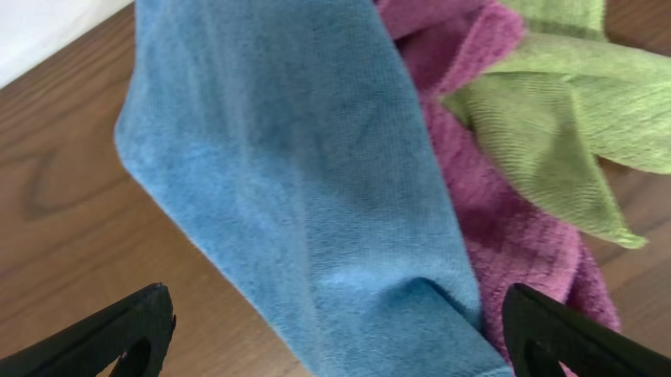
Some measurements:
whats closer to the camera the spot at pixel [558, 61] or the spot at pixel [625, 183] spot at pixel [558, 61]
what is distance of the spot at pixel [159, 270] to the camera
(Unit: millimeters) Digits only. 237
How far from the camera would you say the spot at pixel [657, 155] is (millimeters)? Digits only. 203
